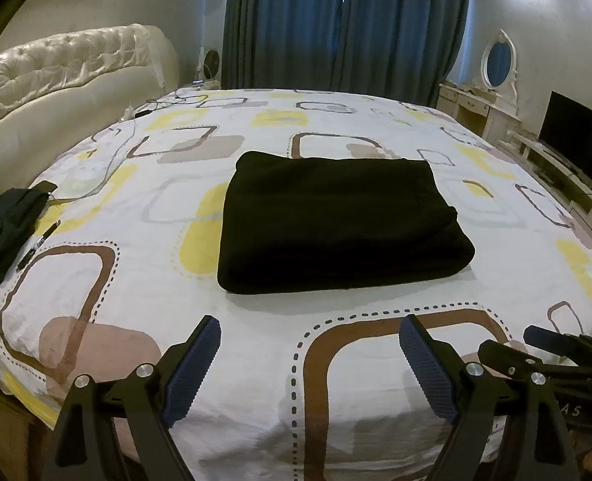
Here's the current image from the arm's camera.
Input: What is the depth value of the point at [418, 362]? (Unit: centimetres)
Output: 8.6
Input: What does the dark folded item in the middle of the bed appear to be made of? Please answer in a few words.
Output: Soft black fabric.
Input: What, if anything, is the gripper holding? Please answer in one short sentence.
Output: The gripper is not holding anything.
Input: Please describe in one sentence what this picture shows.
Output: A two-fingered gripper is positioned over a bed with a patterned white sheet, on which a folded black fabric item lies, with curtains and furniture in the background.
